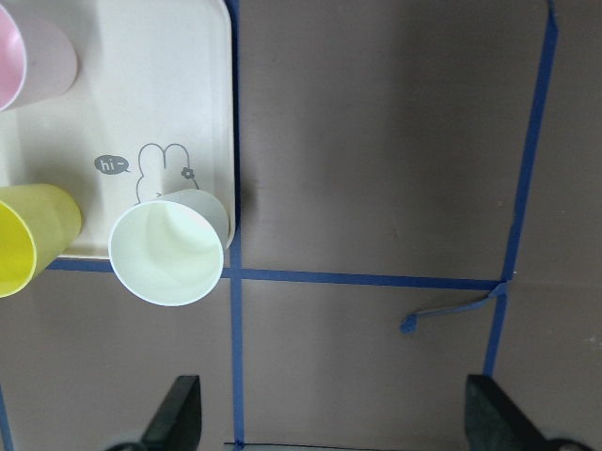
Q: What depth would a depth sensor at the camera report for the spot at [451, 14] in centimetres? Return JSON.
A: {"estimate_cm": 32.3}
Q: i need the depth for the spot at [393, 185]
(Unit: centimetres) Return JSON.
A: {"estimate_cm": 36.2}
Q: Can you tell how far the spot at [128, 93] is from the camera in centimetres? Return JSON.
A: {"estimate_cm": 34.3}
Q: distance from the spot at [218, 360] to the spot at [451, 14] in centimetres? Return JSON.
A: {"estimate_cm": 35.5}
Q: For this image, determine the depth of the spot at [198, 133]. (Unit: centimetres) Return JSON.
A: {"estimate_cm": 35.0}
Q: Please tell me the depth of the spot at [451, 356] as seen from the camera. (Unit: centimetres) Return JSON.
A: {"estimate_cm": 41.0}
Q: Is the spot at [0, 255] set back farther from the camera than the spot at [218, 360]? Return JSON.
A: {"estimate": false}
